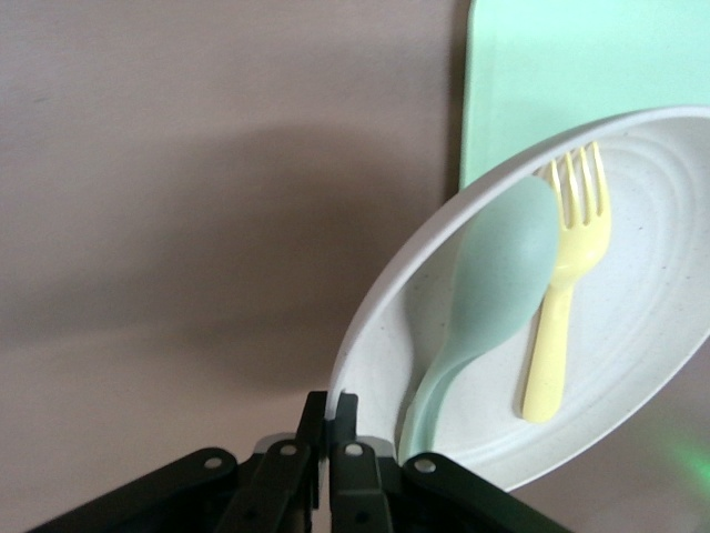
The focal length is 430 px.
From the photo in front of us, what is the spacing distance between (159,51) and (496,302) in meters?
0.210

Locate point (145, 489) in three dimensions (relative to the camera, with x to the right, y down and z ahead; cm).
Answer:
(-4.9, 5.1, 9.9)

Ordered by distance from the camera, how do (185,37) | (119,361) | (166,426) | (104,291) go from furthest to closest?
(166,426) > (119,361) > (104,291) > (185,37)

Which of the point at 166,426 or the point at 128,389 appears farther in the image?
the point at 166,426

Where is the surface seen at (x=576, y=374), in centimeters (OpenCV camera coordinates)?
(10.9, 5.2, 21.3)

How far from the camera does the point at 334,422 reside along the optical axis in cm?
13.8

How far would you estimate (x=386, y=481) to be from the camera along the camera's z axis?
0.111 metres

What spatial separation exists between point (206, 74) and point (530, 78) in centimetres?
20.5

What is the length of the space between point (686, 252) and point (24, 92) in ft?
1.034

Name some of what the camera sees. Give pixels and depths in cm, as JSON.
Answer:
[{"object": "plate", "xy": [655, 322], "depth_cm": 19.8}, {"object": "fork", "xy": [560, 300], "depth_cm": 17.6}, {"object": "spoon", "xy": [499, 278], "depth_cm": 13.9}]

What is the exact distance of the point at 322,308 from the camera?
312mm

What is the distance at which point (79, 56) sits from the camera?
0.212 metres

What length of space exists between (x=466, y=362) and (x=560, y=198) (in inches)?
2.70

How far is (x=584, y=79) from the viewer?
29.5cm

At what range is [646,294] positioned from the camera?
19.2cm

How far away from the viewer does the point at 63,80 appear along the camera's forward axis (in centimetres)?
21.5

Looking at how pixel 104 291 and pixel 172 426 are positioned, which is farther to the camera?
pixel 172 426

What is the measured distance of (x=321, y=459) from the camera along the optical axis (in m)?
0.133
